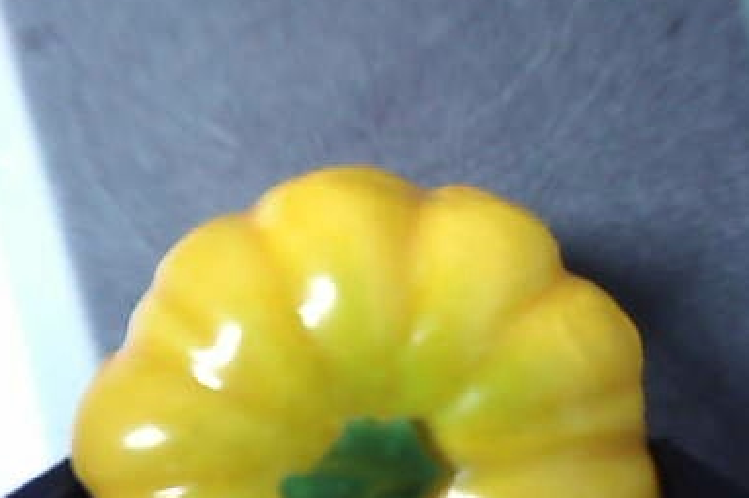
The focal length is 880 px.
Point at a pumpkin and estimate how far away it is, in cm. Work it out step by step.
Location: (374, 444)
Endpoints: (75, 452), (648, 452)
Size in the image = 648 - 75 = 573 px
True size ≈ 6.7 cm
Distance from the camera = focal length * true size / size in the image = 880 * 6.7 / 573 = 10.3 cm
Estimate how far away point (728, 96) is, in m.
0.184
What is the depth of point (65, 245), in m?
0.208
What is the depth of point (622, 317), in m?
0.110
